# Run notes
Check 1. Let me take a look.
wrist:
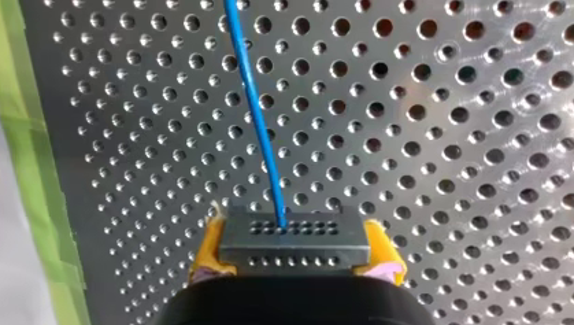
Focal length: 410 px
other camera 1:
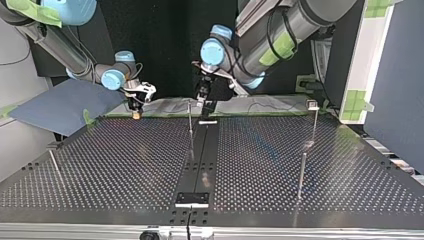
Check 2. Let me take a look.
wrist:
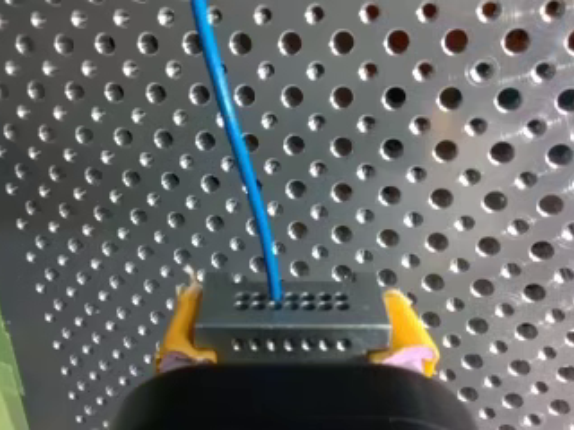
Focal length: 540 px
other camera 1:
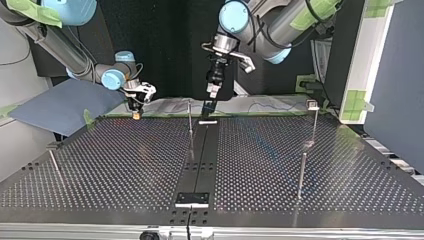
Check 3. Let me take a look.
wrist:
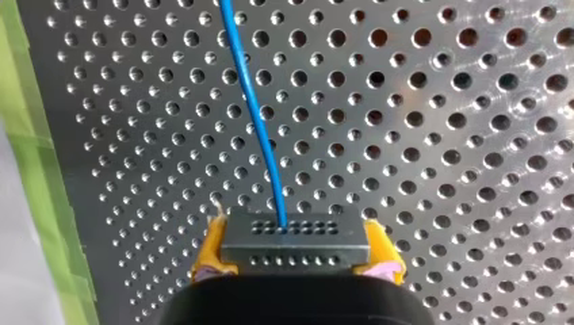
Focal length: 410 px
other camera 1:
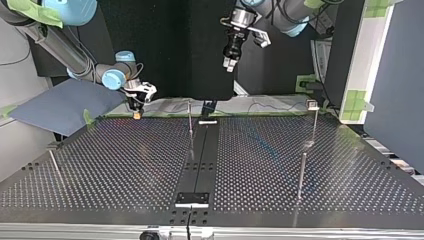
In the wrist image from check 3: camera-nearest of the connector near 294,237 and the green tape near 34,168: connector
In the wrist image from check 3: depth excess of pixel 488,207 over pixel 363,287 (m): 0.14
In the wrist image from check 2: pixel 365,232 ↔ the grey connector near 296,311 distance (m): 0.13
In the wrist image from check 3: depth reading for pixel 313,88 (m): 0.22
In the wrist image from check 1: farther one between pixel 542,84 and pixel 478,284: pixel 478,284
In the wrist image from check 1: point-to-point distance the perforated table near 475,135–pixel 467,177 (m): 0.02
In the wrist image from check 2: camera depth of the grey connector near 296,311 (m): 0.11
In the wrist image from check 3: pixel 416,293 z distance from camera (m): 0.26
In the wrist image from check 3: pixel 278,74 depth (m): 0.22
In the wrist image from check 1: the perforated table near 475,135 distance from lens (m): 0.21
